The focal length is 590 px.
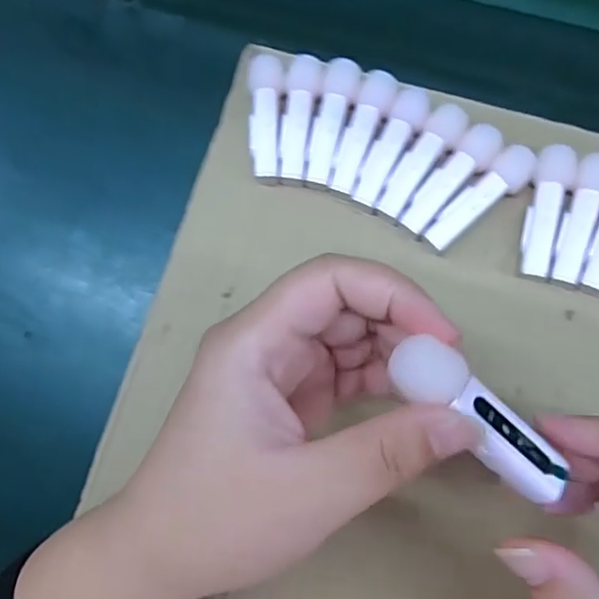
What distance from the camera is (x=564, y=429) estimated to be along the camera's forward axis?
18.2cm

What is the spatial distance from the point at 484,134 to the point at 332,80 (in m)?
0.079

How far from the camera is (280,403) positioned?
0.572 feet

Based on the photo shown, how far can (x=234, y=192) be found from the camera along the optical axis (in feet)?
1.003

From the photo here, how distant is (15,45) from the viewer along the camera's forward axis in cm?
32.9

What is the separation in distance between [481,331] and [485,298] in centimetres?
1.6

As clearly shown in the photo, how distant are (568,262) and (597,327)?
3.6 cm

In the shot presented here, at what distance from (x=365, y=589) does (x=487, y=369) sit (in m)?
0.119

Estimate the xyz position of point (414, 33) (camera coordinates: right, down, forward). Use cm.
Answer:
(6.3, -14.7, 32.5)

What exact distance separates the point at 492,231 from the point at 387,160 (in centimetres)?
6.3

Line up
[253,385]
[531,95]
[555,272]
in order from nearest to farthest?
1. [253,385]
2. [555,272]
3. [531,95]

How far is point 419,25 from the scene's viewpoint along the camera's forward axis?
0.325 meters

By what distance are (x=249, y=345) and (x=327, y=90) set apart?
173 millimetres

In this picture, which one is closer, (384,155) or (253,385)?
(253,385)

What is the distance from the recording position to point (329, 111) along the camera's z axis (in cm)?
29.4

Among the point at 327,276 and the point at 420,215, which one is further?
the point at 420,215

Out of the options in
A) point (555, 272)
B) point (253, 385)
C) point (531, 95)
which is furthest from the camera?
point (531, 95)

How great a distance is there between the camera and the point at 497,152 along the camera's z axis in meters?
0.283

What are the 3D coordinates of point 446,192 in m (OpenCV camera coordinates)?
(0.071, -0.051, 0.284)

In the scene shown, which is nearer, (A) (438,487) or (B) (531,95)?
(A) (438,487)

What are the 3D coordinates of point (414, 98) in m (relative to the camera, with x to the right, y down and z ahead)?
(0.056, -0.099, 0.291)

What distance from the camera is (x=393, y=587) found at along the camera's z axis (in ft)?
0.895

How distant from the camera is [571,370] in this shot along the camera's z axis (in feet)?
0.918
